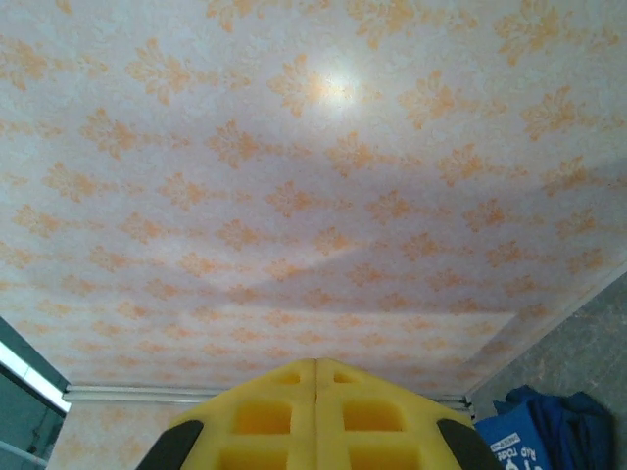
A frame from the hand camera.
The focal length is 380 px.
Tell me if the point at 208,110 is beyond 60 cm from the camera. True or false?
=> False
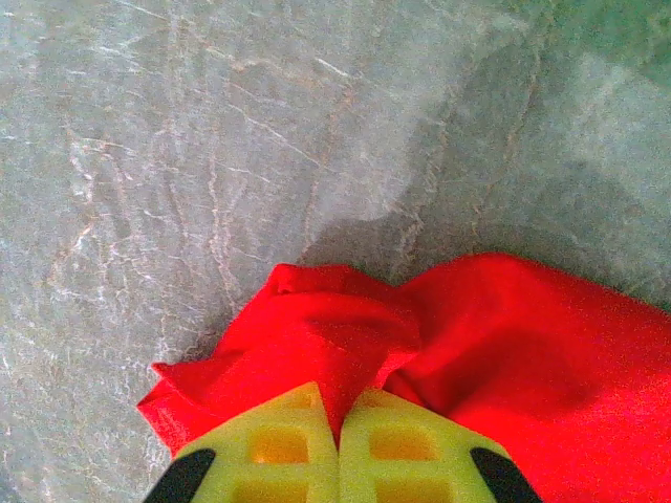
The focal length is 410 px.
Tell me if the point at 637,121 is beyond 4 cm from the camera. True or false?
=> True
